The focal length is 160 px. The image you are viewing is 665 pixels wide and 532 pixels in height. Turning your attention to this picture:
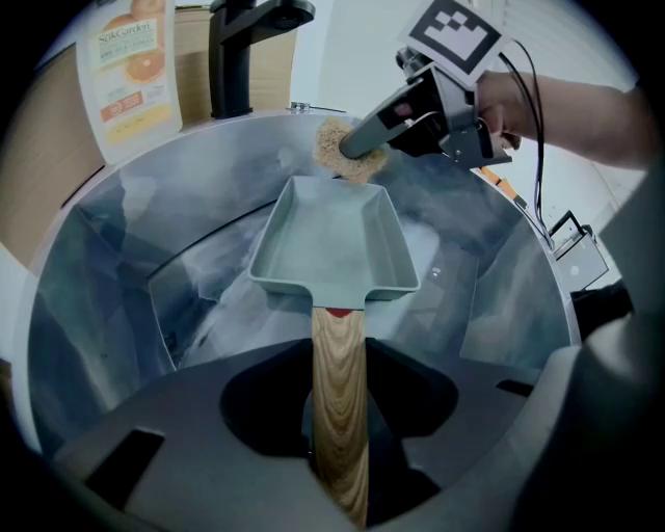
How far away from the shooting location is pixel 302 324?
14.3cm

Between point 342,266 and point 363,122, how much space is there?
0.157m

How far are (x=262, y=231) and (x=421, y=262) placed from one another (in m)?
0.232

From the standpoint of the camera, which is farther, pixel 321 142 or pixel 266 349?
pixel 321 142

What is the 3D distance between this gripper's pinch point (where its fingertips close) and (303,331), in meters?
0.049

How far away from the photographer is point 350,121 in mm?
233

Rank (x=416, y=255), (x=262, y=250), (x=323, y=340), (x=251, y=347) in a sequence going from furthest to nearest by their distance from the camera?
(x=416, y=255), (x=262, y=250), (x=251, y=347), (x=323, y=340)

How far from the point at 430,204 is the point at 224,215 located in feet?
1.090

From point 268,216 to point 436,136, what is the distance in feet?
0.791

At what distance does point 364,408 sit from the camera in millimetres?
74

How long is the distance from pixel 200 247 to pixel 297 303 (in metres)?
0.162

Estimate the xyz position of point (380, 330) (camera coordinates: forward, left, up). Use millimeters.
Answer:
(148, -45, -68)

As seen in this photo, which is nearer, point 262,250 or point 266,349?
point 266,349

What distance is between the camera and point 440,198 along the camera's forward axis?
228 mm

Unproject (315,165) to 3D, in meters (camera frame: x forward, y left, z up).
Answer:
(0.258, 0.037, 0.179)

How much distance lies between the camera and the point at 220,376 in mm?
102

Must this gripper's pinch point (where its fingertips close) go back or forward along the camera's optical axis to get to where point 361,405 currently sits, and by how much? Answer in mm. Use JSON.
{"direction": "back", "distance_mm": 38}

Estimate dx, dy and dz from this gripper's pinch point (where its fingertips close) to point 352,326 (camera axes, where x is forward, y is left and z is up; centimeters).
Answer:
(-0.8, -0.4, 1.0)

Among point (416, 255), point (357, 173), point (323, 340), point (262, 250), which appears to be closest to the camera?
point (323, 340)

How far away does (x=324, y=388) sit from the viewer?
3.08 inches

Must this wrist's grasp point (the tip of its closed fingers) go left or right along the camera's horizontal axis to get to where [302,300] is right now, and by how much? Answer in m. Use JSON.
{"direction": "left", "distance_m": 0.042}

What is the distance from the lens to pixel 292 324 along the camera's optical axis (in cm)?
14.2

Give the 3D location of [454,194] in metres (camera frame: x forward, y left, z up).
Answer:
(0.208, -0.194, 0.113)

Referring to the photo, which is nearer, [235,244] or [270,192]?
[235,244]

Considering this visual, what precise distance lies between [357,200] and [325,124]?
134 mm

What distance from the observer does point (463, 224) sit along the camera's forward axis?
0.730 feet

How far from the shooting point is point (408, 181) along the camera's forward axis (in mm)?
248
